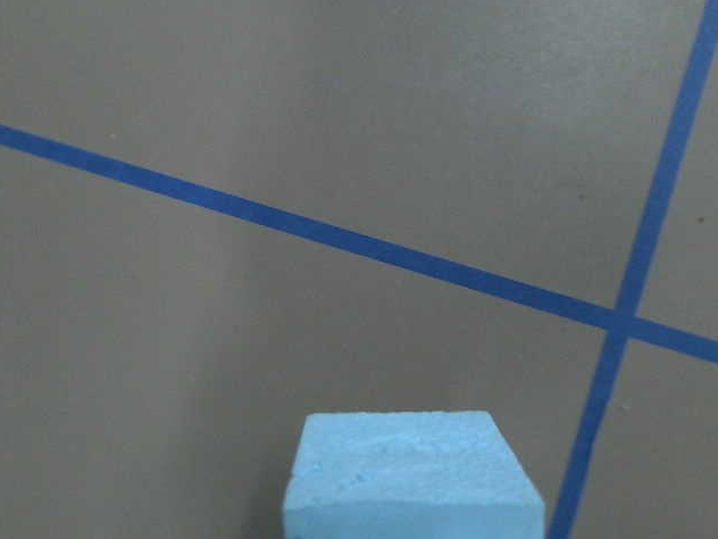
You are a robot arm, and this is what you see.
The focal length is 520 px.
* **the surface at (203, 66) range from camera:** 0.260 meters.
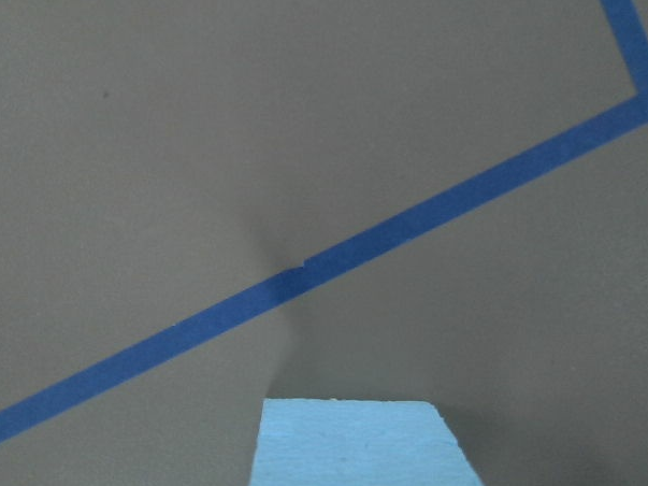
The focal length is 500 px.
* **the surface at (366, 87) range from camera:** 0.163 meters.
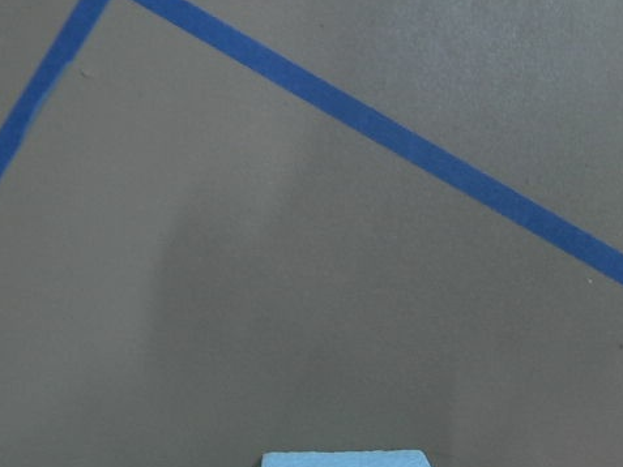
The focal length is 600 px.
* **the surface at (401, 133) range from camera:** 0.229 meters.
